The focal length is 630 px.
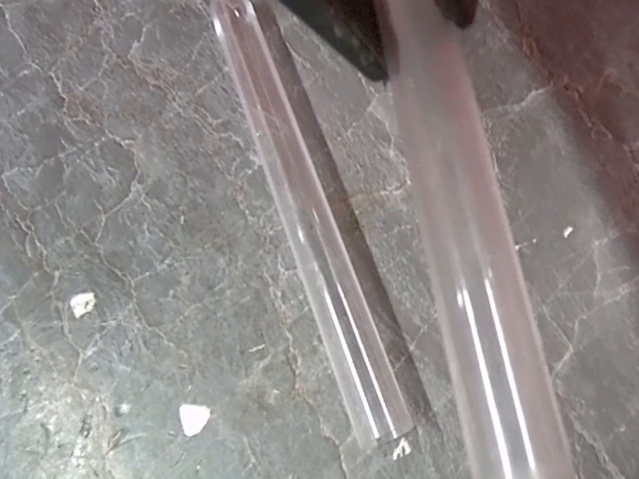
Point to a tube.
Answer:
(489, 331)

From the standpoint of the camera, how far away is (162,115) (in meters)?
0.237

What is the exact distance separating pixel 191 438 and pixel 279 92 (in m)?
0.104

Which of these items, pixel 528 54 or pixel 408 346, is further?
pixel 528 54

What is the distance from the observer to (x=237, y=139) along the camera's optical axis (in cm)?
22.7

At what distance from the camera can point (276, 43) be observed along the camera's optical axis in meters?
0.238

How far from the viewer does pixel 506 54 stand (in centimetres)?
21.7

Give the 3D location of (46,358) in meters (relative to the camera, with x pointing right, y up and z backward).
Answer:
(-0.074, -0.033, -0.213)

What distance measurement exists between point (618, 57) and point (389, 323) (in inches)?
4.62

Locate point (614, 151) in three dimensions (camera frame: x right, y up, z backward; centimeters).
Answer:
(9.6, 2.8, -19.4)

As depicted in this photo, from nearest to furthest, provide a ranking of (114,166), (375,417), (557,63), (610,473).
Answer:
(610,473)
(375,417)
(557,63)
(114,166)

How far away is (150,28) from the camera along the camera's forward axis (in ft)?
0.824

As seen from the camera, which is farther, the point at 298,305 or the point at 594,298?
the point at 298,305

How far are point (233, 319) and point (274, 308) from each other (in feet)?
0.039

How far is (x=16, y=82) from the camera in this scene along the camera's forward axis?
0.831 feet

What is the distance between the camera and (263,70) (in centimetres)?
22.5

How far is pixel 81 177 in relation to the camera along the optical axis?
234 mm

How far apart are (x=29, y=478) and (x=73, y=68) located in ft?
0.409
